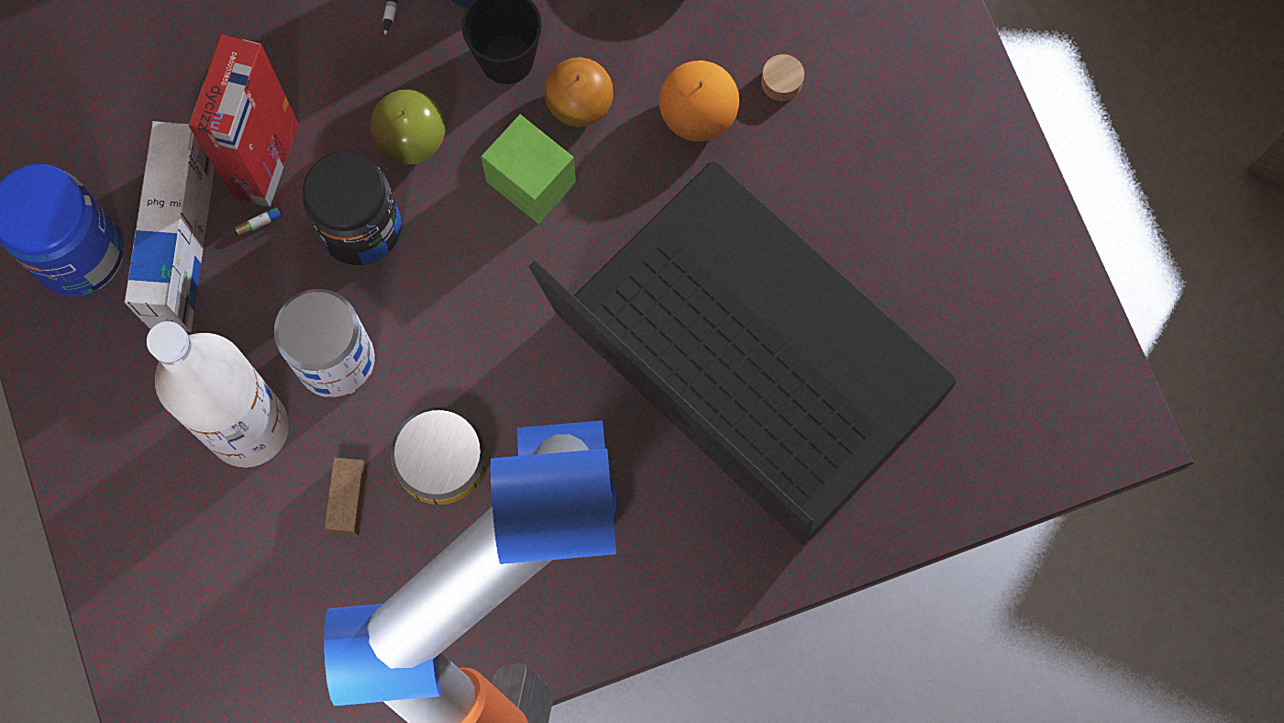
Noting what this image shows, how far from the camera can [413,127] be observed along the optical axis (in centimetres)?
168.0

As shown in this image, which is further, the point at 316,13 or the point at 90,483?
the point at 316,13

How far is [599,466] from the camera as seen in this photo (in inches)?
41.32

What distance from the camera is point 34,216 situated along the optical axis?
1.584 meters

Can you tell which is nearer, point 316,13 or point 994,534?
point 994,534

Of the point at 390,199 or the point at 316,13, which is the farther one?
the point at 316,13

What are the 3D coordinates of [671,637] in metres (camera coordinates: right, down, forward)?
(0.027, 0.247, 1.624)

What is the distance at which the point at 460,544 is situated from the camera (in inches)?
43.22

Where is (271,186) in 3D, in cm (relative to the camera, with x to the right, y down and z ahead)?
(-34.9, -16.5, 171.2)

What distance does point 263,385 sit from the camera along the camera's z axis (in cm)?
156.5

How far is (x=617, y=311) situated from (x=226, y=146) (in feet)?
1.254

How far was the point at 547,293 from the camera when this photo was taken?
1.569m

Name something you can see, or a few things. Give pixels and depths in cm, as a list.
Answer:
- box (244, 120): 157.9 cm

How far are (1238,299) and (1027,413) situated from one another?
992 mm

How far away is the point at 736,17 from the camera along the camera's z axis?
69.97 inches

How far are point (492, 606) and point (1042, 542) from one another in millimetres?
1478

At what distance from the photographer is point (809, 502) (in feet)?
5.392

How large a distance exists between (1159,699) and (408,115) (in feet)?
4.374
